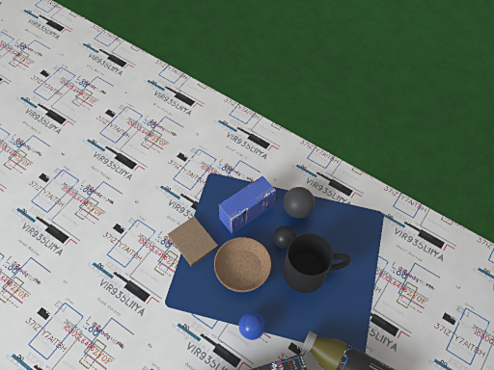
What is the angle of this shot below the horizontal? 61 degrees
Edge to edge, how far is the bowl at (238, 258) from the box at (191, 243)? 13 mm
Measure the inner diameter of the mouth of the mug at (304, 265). 70 mm
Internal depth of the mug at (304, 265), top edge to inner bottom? 84 mm
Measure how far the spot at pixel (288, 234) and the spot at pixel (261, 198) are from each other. 76 mm
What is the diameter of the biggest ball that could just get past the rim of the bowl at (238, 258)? 93 mm
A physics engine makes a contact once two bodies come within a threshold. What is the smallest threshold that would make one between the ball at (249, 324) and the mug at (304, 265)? 75 mm
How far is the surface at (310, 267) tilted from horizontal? 0 degrees
